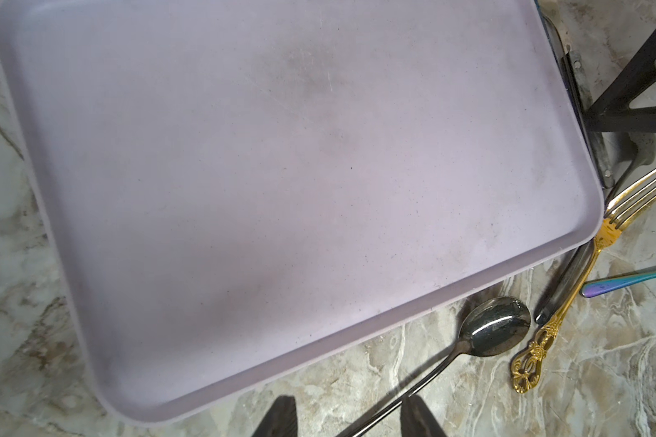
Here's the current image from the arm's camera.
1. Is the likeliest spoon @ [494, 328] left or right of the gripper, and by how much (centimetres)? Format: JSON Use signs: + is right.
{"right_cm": 9.9}
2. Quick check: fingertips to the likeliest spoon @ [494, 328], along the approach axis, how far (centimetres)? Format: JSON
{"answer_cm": 8.9}
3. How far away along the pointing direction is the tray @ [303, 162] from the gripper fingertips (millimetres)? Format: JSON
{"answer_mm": 138}
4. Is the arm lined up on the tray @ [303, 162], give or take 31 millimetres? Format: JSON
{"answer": false}
